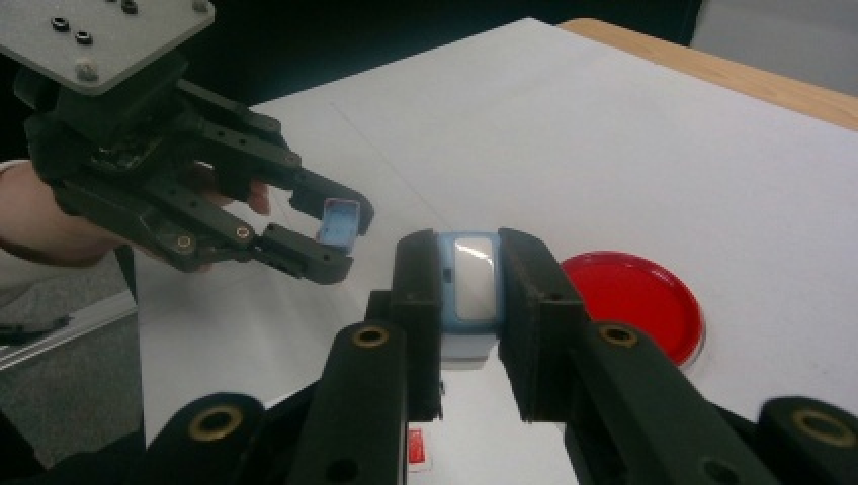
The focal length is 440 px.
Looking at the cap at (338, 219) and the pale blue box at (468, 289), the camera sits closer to the pale blue box.
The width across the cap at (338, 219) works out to 1.6 centimetres.
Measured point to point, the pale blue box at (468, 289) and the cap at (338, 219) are 12.4 centimetres apart.
